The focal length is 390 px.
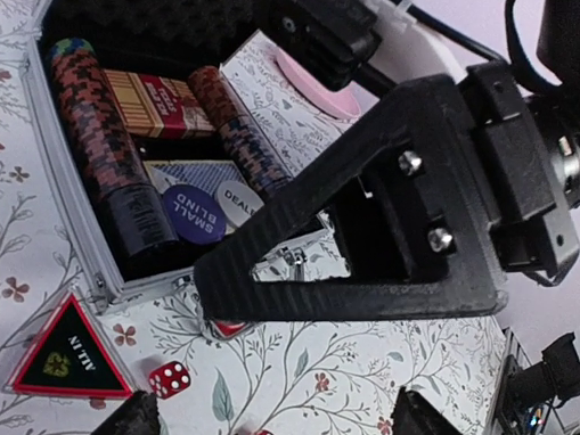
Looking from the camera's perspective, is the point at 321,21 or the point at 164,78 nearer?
the point at 321,21

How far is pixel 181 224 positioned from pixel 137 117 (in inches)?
3.74

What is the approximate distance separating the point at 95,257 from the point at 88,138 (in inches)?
2.80

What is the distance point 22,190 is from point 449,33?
0.228m

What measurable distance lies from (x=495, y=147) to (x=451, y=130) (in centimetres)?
1.3

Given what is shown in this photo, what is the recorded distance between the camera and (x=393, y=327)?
37.6cm

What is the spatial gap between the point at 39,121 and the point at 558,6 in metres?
0.283

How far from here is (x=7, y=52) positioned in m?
0.230

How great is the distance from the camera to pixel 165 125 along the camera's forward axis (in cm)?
27.5

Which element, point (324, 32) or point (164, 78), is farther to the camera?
point (164, 78)

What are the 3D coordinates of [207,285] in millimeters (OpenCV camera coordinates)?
(-21, 17, 97)

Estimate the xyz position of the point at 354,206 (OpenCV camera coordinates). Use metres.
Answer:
(0.025, -0.004, 0.147)

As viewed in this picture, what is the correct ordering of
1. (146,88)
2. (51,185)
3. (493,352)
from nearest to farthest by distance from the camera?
(51,185)
(146,88)
(493,352)

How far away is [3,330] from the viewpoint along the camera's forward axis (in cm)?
14.0

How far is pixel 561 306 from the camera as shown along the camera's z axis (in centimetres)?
62.1

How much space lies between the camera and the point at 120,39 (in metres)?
0.273

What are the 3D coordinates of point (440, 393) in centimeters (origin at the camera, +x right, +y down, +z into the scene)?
(16.0, 18.5, 36.1)

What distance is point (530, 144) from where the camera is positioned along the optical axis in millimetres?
92

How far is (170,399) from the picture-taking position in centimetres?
18.1

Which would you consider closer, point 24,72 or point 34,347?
point 34,347

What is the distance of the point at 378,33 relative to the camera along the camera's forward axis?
135 millimetres

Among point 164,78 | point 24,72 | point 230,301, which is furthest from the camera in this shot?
point 164,78

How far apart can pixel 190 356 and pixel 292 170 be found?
26.4 cm
